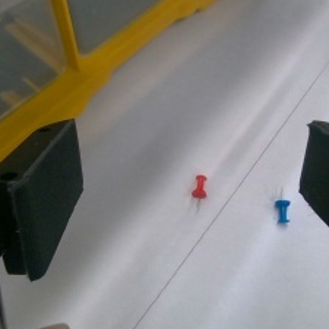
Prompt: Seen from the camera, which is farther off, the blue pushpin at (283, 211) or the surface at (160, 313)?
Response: The farther one is the blue pushpin at (283, 211).

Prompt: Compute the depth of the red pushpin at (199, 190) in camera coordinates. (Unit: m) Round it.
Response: It's 0.19 metres away.

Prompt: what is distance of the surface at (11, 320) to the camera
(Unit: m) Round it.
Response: 0.16 metres from the camera.

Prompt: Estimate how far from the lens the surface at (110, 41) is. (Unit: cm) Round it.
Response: 21 centimetres or so.

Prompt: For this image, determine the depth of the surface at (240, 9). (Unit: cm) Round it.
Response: Roughly 28 centimetres from the viewpoint.

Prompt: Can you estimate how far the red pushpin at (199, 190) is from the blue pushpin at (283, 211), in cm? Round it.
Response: About 5 centimetres, straight-line.

